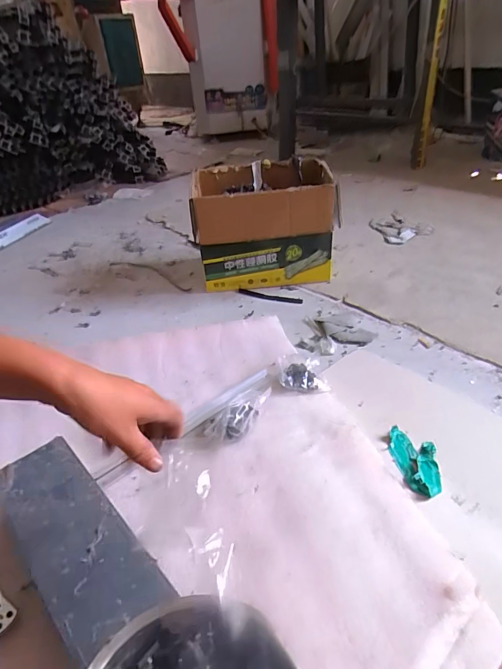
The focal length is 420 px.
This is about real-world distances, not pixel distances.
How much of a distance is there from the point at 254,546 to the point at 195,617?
0.16m

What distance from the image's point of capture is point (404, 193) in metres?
1.52

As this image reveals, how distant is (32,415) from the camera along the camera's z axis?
0.70 m

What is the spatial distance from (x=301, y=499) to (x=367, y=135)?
2064 millimetres

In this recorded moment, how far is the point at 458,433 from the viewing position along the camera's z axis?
634 millimetres

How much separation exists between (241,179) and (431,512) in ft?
2.94

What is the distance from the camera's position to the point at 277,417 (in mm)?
664

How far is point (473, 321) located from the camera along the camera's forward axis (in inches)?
34.22

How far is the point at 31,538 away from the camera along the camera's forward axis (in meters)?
0.47

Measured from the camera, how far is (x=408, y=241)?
1202mm

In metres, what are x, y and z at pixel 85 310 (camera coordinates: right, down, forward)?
(-0.402, -0.059, 1.015)

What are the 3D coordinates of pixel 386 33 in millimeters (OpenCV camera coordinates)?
(754, -1678, 2323)

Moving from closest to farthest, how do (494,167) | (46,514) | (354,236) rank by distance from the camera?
(46,514)
(354,236)
(494,167)

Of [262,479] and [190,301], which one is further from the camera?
[190,301]

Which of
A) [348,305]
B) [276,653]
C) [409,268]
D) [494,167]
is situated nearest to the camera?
[276,653]

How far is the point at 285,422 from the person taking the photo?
649mm

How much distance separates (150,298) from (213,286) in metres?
0.16

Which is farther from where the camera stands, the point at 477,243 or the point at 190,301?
the point at 477,243

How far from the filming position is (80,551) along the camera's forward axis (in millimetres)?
451

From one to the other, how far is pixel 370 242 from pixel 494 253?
1.045ft

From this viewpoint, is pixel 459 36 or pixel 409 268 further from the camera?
pixel 459 36

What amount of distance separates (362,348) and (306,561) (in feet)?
1.44

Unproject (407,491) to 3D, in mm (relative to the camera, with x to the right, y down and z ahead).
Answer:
(206, 207, 548)
